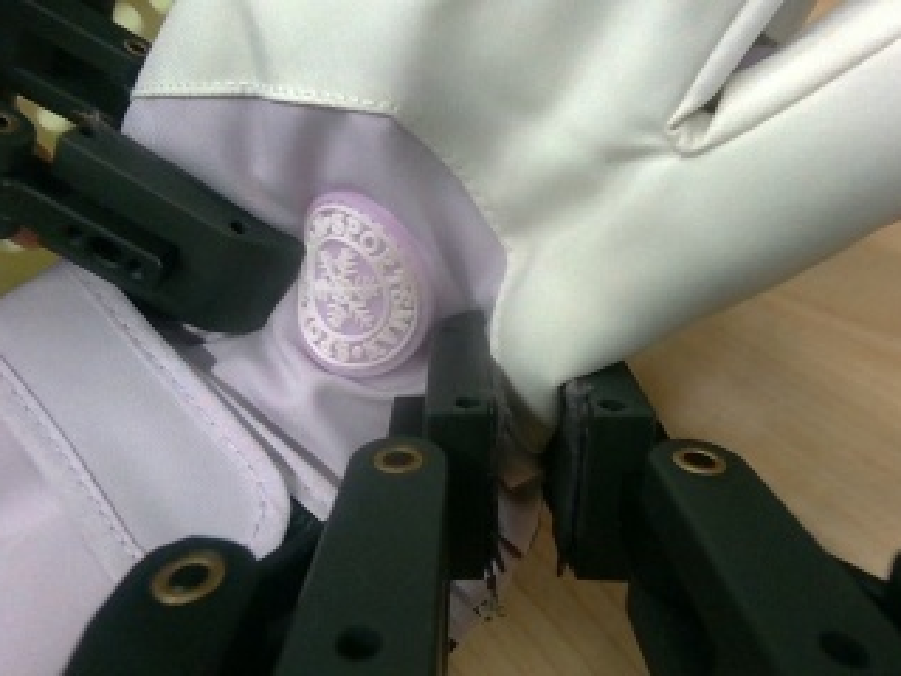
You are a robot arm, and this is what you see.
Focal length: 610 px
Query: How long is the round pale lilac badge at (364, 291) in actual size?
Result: It's about 2.9 centimeters long.
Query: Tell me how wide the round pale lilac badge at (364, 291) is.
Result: Maybe 2.0 centimeters.
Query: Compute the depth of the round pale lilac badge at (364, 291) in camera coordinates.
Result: Estimated at 9.8 centimeters.
